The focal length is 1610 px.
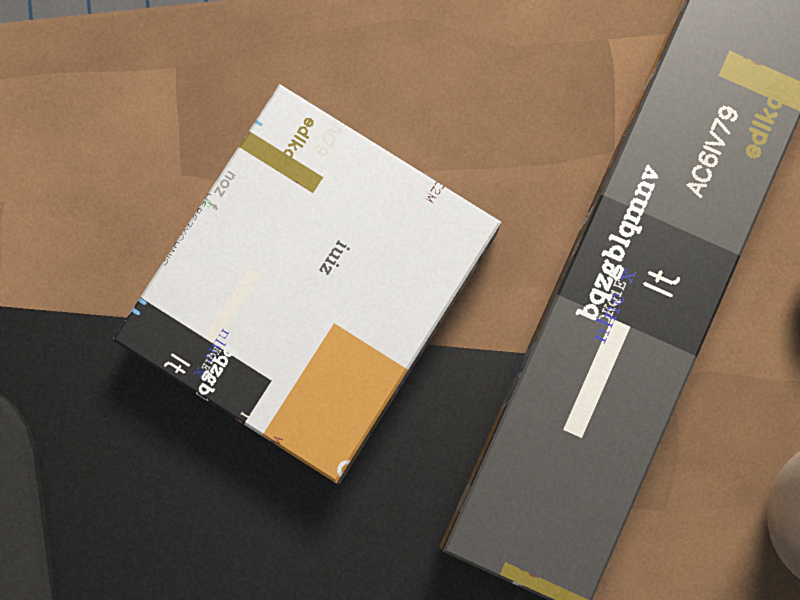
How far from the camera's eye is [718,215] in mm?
447

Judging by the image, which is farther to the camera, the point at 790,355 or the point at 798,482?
the point at 790,355

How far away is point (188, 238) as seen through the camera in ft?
1.501

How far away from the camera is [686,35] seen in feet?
1.484

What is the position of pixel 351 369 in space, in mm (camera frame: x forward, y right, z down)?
(453, -14, 20)

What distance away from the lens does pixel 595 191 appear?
0.489 metres

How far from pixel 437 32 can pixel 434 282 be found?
86mm

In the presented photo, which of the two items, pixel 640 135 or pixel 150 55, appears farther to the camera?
pixel 150 55

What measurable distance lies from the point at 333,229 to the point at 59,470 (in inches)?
4.33

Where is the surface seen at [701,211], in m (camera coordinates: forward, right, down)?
(0.447, 0.083, -0.025)

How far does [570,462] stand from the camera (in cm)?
43.9

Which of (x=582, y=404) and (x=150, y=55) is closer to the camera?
(x=582, y=404)

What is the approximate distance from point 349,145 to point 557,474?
11.0 centimetres

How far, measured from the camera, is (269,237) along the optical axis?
45.8cm

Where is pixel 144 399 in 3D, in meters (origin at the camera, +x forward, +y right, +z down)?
(0.480, -0.076, 0.030)

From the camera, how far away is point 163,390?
480 mm

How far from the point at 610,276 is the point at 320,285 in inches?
3.20

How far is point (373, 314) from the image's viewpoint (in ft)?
1.493

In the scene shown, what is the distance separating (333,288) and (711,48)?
0.126 m

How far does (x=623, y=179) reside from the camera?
0.448 meters

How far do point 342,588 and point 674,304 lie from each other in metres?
0.128
